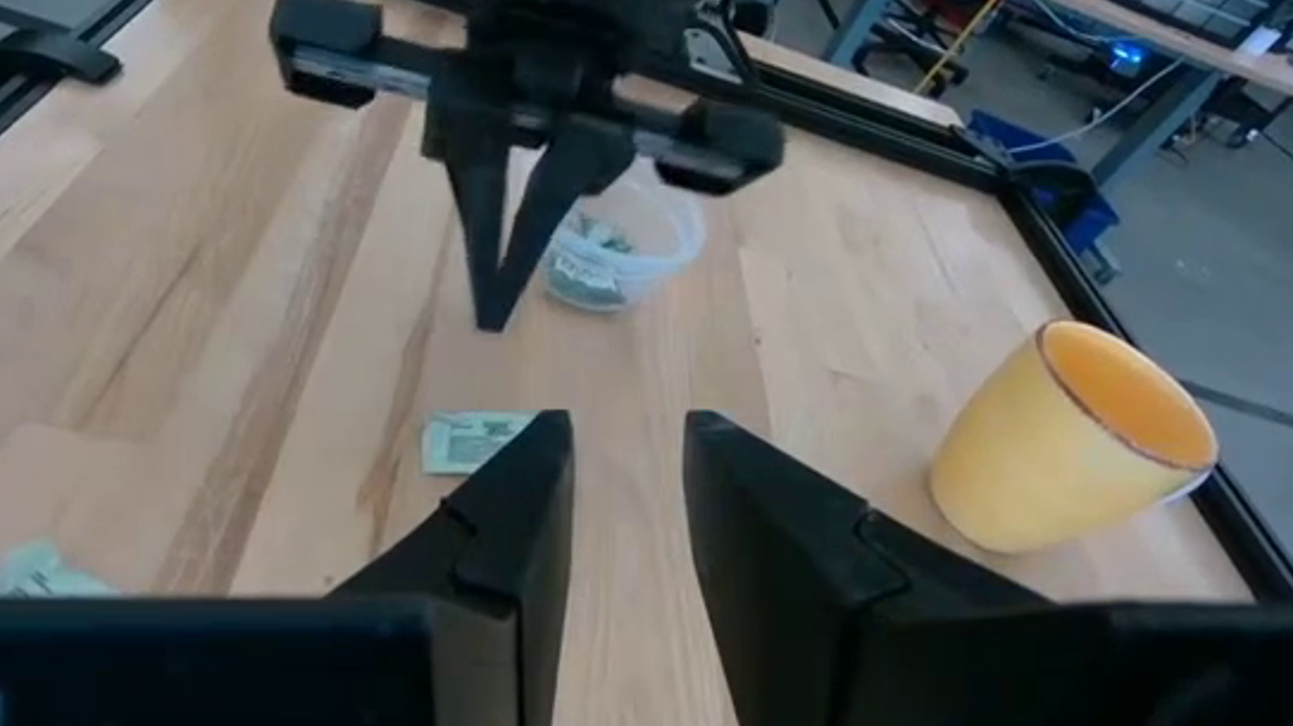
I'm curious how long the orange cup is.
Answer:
Roughly 12.1 cm.
